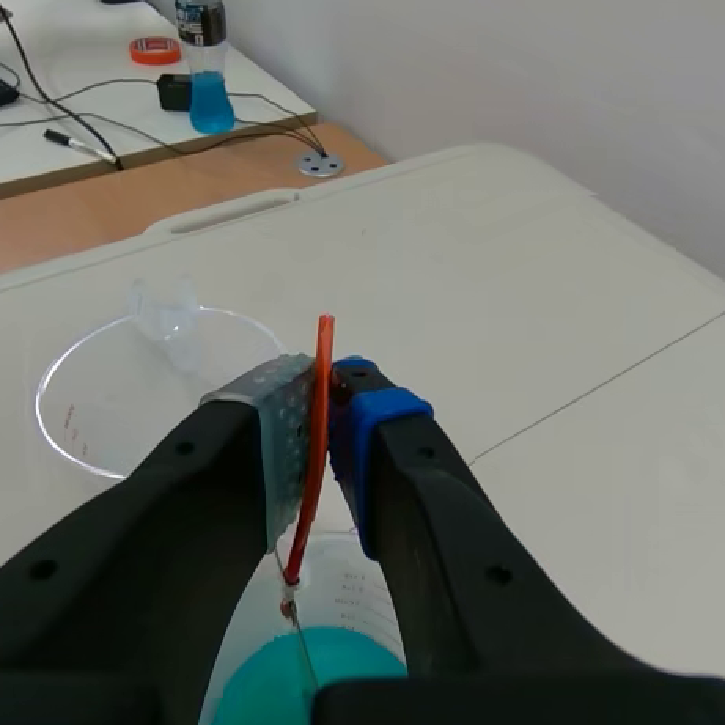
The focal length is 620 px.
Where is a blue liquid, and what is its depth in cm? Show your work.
Pixel: (211, 112)
Edge pixels: (212, 73), (212, 132)
Span in pixels = 132 - 73 = 59 px
Real span ≈ 8.7 cm
Distance from the camera = focal length · real span / span in pixels = 620 · 8.7 / 59 = 91.4 cm
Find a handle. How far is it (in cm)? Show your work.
Pixel: (214, 214)
Edge pixels: (149, 233), (297, 192)
Span in pixels = √((297 - 149)² + (233 - 192)²) = 154 px
Real span ≈ 12.3 cm
Distance from the camera = focal length · real span / span in pixels = 620 · 12.3 / 154 = 49.5 cm
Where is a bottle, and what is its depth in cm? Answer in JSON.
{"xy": [202, 18], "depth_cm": 84.9}
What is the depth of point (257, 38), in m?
1.149
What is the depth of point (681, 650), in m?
0.265
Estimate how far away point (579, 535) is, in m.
0.302
